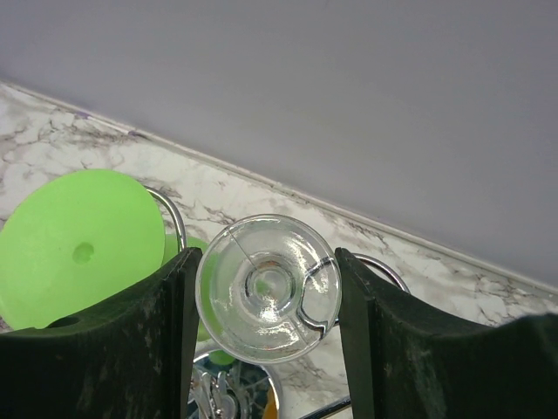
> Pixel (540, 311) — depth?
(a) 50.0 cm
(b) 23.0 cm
a
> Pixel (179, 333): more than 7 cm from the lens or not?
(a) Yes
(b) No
a
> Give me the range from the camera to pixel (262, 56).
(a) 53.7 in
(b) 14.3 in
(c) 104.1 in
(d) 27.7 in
b
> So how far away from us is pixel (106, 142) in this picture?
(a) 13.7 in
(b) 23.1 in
b
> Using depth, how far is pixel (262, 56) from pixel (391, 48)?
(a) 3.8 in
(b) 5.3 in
b
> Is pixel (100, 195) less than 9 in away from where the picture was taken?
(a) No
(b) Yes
b
